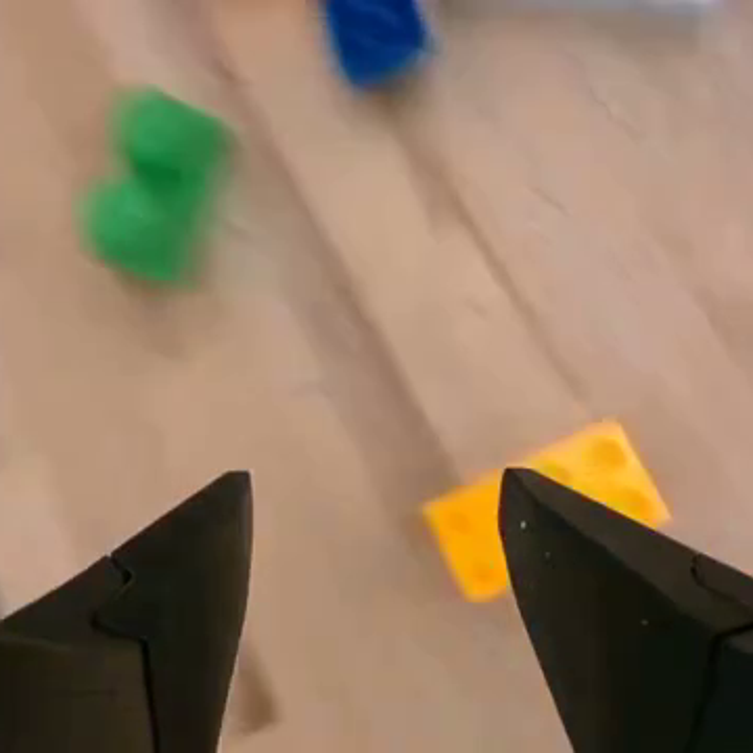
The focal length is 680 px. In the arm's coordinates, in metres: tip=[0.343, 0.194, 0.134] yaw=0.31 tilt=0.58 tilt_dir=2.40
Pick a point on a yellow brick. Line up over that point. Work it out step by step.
Yellow brick: pixel (595, 465)
Going straight down, the gripper lands at: (455, 483)
Offset right in the picture ≈ 0.043 m
Offset up in the picture ≈ 0.006 m
Picture right, in the arm's axes = (cos(yaw), sin(yaw)) = (cos(0.31), sin(0.31)) = (0.952, 0.305)
Picture up, in the arm's axes = (-sin(yaw), cos(yaw)) = (-0.305, 0.952)
Move = offset right × picture right + offset up × picture up = 0.043 × (0.952, 0.305) + 0.006 × (-0.305, 0.952) = (0.039, 0.019) m
New position = tip + move = (0.343, 0.194) + (0.039, 0.019) = (0.382, 0.213) m
Distance to move = √(0.039² + 0.019²) = 0.043 m
Lined up before the move (within 0.02 m)? 0.043 ≥ 0.02, so no
